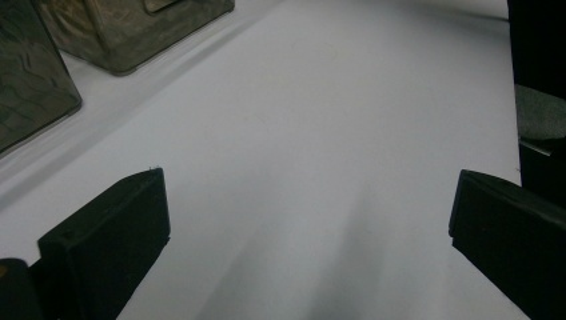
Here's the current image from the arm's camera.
[request] Camera-wise, point x=214, y=47 or point x=433, y=166, which is closer? Format: JSON
[reply] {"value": "point x=433, y=166"}
[request] the depth at point x=391, y=26 (centimeters)? Format: JSON
[reply] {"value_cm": 30.4}
[request] Point x=325, y=23: how much farther than point x=482, y=134 (centimeters)? Format: JSON
[reply] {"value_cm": 8.4}
[request] Depth reading at point x=283, y=131 (centimeters)? Format: JSON
[reply] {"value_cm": 18.9}
[request] In this picture, how far from the camera is point x=515, y=284 (centimeters)? Format: JSON
[reply] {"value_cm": 6.8}
[request] What's the length of the vector from point x=325, y=23 to point x=283, y=131 (centimeters)? Format: JSON
[reply] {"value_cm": 16.3}
